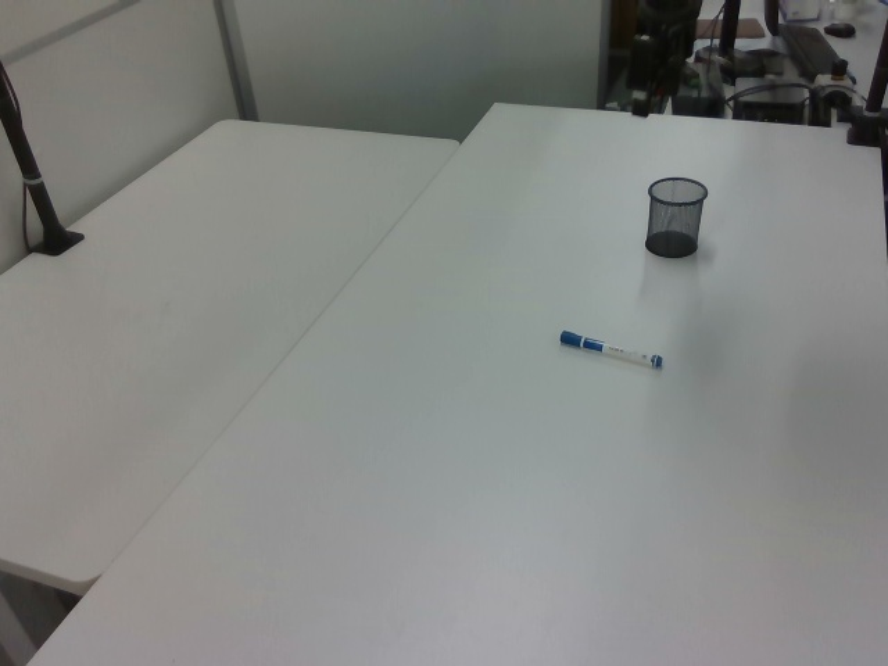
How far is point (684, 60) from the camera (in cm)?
110.7
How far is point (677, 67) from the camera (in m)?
1.11
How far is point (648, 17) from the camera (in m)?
1.02
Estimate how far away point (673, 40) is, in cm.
103.5
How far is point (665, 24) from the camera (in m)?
1.01
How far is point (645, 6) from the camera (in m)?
1.02
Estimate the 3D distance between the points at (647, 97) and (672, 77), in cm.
9.3
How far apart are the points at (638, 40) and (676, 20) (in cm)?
5.1
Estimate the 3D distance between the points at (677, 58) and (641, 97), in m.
0.09
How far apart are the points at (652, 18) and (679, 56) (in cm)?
9.2
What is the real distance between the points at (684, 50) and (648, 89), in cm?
9.0
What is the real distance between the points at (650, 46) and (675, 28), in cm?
7.0
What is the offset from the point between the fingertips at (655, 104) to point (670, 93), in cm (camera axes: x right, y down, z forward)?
2.7, -2.2, 2.6
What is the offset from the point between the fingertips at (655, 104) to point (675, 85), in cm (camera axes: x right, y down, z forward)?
3.0, -3.0, 1.7
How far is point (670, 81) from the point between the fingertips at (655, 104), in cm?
4.7
